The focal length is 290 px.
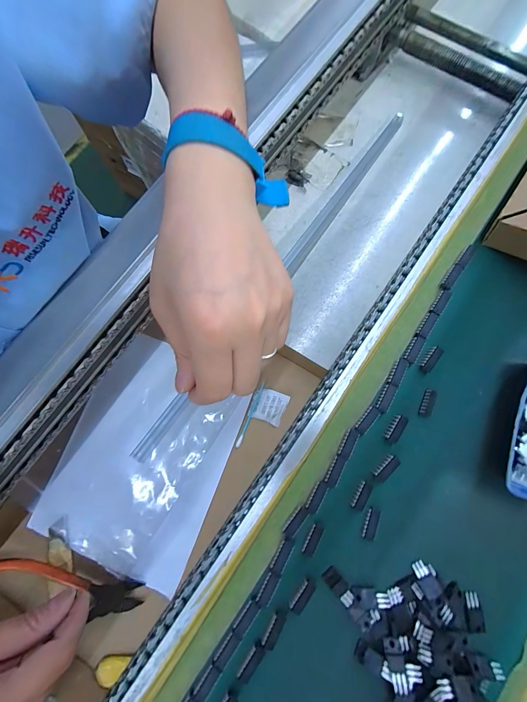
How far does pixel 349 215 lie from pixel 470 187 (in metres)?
0.142

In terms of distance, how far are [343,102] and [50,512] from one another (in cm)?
60.8

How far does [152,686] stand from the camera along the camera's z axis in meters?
0.173

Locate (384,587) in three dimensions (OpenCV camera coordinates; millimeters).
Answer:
(76, 148, 180)

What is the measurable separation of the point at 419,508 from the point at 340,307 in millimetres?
213

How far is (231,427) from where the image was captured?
0.995ft

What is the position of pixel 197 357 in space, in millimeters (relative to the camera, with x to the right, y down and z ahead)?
(-33, 3, 143)

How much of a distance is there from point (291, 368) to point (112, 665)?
32.3cm

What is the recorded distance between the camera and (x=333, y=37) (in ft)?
0.901

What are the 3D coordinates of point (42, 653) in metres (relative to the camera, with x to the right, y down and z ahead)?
(-0.137, 0.187, 0.178)

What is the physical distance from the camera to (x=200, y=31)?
210mm

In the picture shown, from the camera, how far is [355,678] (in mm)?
171

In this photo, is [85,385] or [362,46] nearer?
[85,385]

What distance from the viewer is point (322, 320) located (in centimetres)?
33.2

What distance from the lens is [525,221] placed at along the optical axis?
19.1 cm

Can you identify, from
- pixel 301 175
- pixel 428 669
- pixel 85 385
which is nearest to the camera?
pixel 428 669

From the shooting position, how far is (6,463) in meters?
0.214

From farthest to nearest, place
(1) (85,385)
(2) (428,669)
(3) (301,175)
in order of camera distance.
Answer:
(3) (301,175)
(1) (85,385)
(2) (428,669)

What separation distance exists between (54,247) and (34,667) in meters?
0.257

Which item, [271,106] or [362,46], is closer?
[271,106]

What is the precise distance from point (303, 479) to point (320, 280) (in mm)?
232

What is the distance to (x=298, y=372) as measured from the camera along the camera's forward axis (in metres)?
0.311

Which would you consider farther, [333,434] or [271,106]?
[271,106]
